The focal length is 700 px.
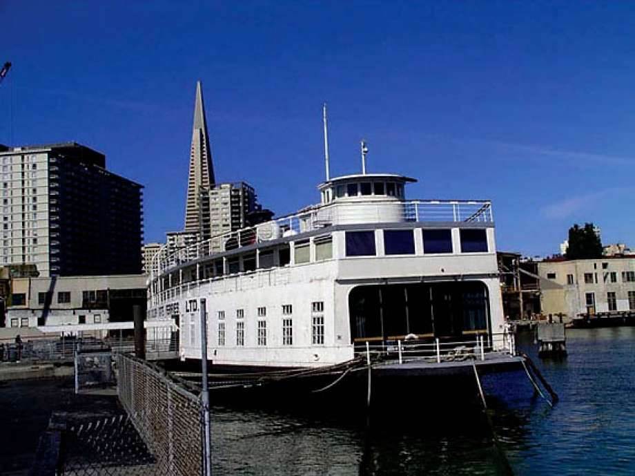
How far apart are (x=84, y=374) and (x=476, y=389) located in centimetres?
1416

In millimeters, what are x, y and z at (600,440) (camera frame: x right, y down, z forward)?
(8180, 5839, 20109)

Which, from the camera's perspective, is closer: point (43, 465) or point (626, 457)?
point (43, 465)

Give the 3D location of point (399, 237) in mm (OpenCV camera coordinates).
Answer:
(2758, -23, 23484)

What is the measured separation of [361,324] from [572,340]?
54978mm

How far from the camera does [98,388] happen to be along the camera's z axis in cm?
2250

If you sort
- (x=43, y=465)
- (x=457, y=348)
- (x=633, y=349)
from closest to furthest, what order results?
(x=43, y=465) < (x=457, y=348) < (x=633, y=349)

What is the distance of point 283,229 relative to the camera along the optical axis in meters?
26.8

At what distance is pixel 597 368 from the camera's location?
42000mm

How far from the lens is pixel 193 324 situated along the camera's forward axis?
31.8m

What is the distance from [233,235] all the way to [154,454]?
21926 mm

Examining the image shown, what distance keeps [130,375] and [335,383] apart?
7.52m

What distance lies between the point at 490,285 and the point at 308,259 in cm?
640

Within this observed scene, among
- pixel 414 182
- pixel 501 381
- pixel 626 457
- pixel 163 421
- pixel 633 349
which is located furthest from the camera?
pixel 633 349

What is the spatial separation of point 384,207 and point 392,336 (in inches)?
189

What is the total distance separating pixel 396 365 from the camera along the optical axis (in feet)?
68.2

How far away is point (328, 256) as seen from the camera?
78.0 feet

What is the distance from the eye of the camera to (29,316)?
7688 cm

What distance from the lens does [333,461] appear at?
58.0ft

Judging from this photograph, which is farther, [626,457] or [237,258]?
[237,258]

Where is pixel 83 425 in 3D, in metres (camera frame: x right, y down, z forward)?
(-4.49, 3.59, 13.38)

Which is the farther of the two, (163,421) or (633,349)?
(633,349)

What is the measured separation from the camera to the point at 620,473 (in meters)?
16.5
